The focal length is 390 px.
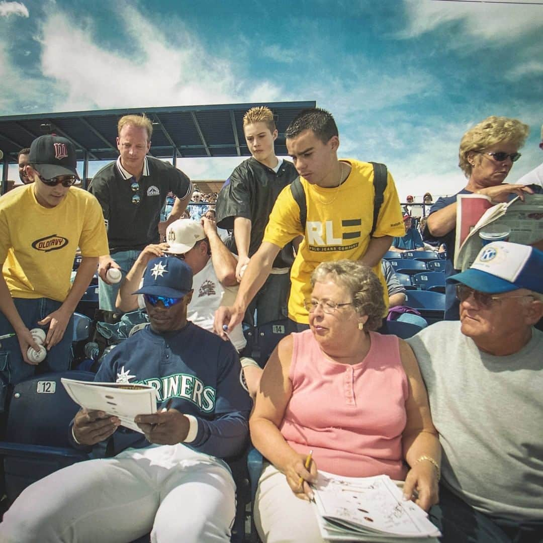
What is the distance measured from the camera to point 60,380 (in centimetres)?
203

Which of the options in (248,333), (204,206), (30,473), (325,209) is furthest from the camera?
(204,206)

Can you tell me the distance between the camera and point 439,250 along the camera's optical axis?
8648 mm

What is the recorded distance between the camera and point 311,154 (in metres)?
2.19

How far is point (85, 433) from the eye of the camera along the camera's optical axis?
1.59 metres

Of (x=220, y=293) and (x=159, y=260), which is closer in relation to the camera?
(x=159, y=260)

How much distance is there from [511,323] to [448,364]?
32cm

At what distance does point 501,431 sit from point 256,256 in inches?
55.8

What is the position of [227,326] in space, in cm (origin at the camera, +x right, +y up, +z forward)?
(-21, -26, 186)

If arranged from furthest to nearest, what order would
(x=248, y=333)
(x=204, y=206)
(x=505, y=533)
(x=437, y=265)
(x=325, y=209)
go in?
(x=204, y=206) → (x=437, y=265) → (x=248, y=333) → (x=325, y=209) → (x=505, y=533)

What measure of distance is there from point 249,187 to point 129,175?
1117 millimetres

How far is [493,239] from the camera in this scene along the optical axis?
1.93 metres

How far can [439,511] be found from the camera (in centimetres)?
149

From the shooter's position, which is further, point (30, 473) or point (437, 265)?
point (437, 265)

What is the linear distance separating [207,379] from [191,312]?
0.83 metres

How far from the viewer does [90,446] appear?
1732 mm

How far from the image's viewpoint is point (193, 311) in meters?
2.63

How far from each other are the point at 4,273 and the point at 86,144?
44.3 feet

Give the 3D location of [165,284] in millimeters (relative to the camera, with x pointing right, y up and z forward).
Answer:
(-526, -66, 1938)

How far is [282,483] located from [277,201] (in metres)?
1.55

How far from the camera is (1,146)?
1427 centimetres

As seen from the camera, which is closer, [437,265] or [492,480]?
[492,480]

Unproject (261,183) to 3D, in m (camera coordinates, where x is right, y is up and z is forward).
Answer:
(-0.08, 0.71, 3.13)
